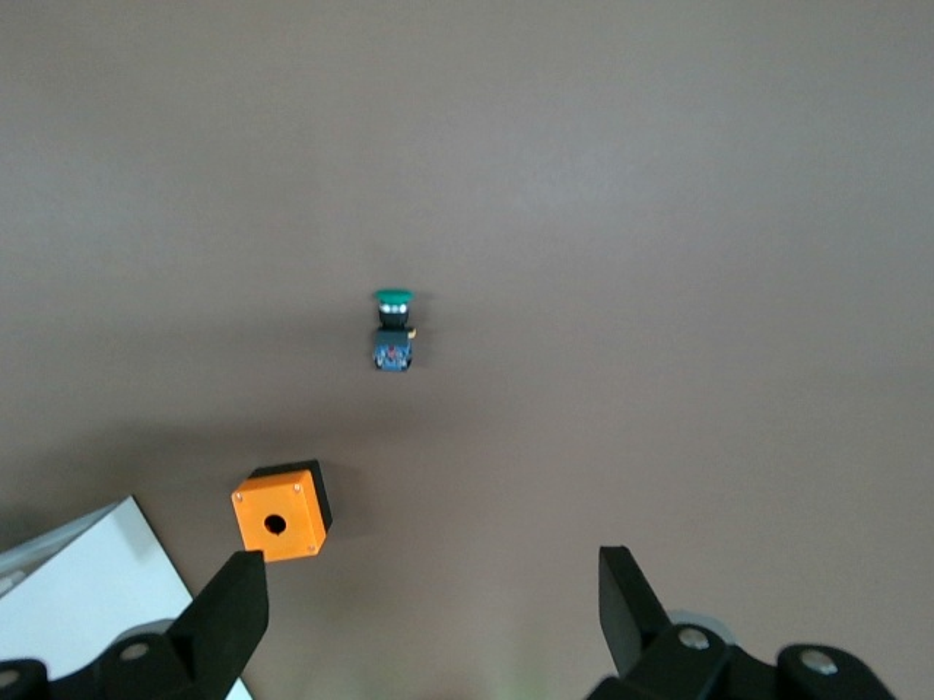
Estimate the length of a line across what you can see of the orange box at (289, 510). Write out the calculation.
Actual size ≈ 8.7 cm
Edge pixels: (238, 523), (326, 502)
Apparent size = sqrt((326 - 238)^2 + (523 - 502)^2) = 90 px
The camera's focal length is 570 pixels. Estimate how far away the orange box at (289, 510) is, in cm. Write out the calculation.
Distance = focal length * actual size / apparent size = 570 * 8.7 / 90 = 55.1 cm
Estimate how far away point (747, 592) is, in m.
0.64
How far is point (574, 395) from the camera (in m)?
0.59
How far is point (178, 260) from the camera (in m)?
0.57
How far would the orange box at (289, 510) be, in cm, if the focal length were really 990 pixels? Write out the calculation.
Distance = focal length * actual size / apparent size = 990 * 8.7 / 90 = 95.7 cm
